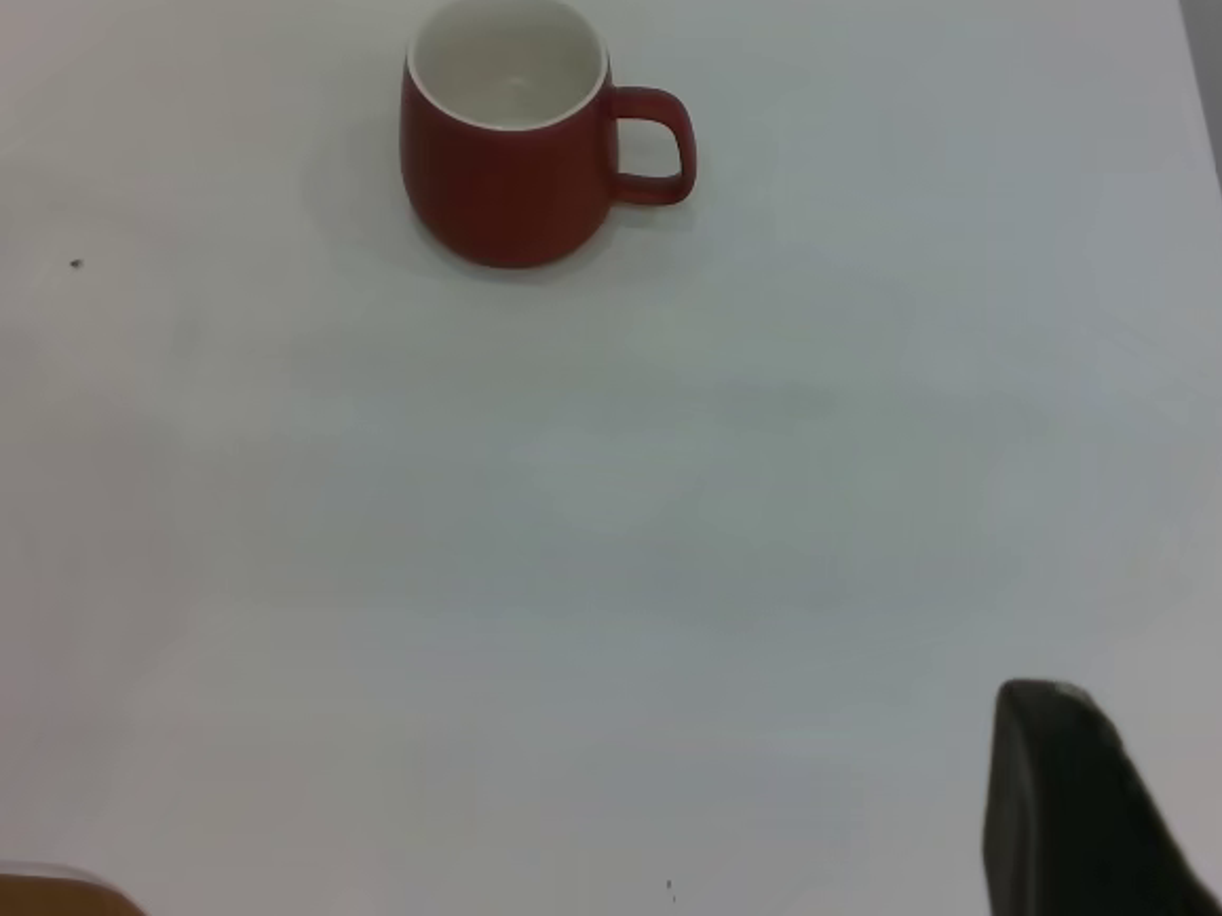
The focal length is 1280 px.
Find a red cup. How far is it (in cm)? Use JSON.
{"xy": [509, 157], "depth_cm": 49.8}
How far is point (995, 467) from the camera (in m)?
0.533
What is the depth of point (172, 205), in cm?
56.7
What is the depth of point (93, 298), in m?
0.540
